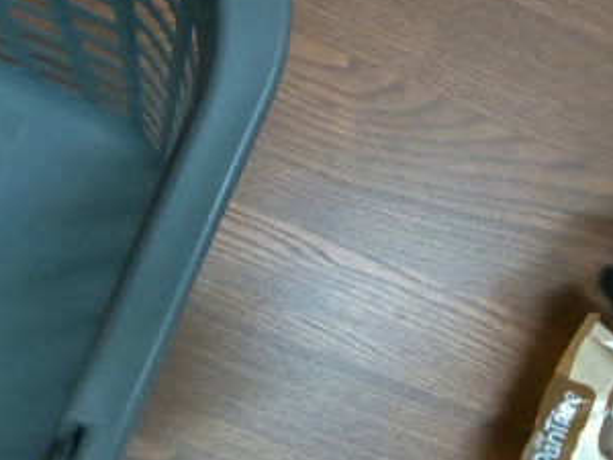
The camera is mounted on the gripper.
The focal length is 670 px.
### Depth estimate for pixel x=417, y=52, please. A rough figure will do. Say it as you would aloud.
Eighteen inches.

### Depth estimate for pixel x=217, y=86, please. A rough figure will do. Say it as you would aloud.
Six inches.

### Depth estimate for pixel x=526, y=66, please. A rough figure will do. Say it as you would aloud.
Nineteen inches.

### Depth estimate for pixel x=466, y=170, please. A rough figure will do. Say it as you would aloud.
Eighteen inches.

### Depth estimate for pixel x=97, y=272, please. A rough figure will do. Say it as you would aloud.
Sixteen inches.

